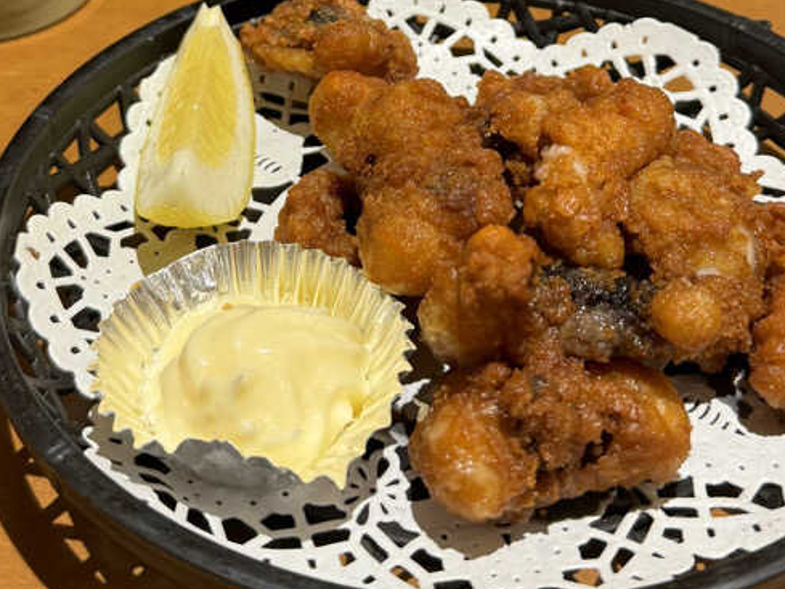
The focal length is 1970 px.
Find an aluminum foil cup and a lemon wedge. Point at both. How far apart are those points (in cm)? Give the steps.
Aluminum foil cup: pixel (262, 288), depth ≈ 42.7 cm
Lemon wedge: pixel (199, 134), depth ≈ 44.8 cm
Offset in the image plane ≈ 3.5 cm
Depth offset = 44.8 - 42.7 = 2.1 cm
Total distance = sqrt(offset in the image plane^2 + depth offset^2) = sqrt(3.5^2 + 2.1^2) = 4.1 cm
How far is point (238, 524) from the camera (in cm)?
37.9
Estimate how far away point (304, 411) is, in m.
0.388
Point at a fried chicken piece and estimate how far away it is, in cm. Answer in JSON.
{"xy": [546, 434], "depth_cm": 37.7}
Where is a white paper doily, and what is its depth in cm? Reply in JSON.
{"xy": [386, 493], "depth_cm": 38.6}
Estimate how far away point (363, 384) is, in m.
0.399
